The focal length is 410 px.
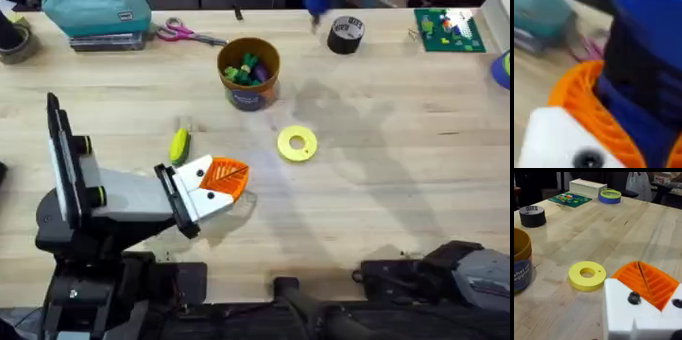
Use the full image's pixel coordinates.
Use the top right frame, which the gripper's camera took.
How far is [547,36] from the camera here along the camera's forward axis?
0.76 m

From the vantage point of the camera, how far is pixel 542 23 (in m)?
0.71

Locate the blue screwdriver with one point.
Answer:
(657,49)

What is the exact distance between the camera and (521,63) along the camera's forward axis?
2.522 ft

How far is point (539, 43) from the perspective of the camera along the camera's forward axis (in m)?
0.76

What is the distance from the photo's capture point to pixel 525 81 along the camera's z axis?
29.19 inches

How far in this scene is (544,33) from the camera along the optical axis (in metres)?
0.75

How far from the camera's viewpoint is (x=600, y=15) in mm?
822

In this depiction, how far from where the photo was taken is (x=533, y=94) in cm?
72.1
